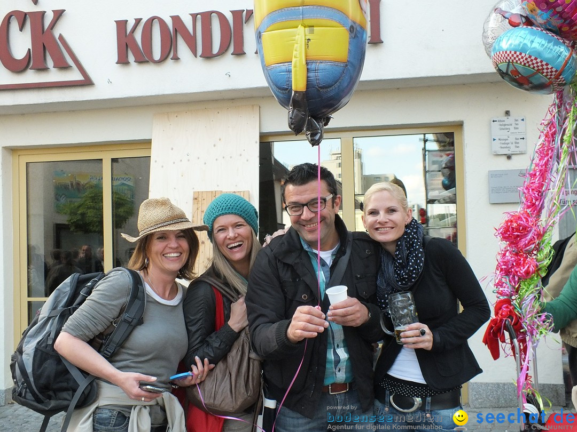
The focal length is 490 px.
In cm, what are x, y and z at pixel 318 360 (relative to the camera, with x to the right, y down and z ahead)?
(13, 63, 212)

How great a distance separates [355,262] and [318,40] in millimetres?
976

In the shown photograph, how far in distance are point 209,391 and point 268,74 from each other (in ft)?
4.67

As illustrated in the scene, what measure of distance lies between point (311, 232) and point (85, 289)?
1.08 metres

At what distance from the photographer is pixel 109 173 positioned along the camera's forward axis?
5387 mm

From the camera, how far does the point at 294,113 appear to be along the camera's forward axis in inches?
75.8

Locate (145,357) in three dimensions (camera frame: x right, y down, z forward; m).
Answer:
(-0.65, 0.64, 2.22)

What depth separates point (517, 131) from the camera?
4527mm

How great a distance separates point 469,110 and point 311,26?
3230 mm

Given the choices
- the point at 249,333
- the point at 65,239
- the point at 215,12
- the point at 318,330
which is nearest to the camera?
the point at 318,330

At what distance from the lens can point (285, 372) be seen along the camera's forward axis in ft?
7.12

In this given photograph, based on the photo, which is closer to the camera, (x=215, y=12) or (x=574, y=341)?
(x=574, y=341)

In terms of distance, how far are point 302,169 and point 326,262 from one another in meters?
0.45

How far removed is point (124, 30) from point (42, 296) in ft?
9.98

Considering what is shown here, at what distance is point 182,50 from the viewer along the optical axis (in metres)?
4.79

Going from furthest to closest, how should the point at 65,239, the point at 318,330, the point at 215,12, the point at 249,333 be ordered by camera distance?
the point at 65,239 → the point at 215,12 → the point at 249,333 → the point at 318,330

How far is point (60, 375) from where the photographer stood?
2174 mm

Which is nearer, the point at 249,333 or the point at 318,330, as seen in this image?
the point at 318,330

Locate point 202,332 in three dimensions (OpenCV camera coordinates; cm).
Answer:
(-41, 55, 232)

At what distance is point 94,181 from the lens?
5449 millimetres

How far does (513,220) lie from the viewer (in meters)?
2.17

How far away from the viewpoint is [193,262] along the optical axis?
2.64m

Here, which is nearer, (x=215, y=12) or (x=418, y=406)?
(x=418, y=406)
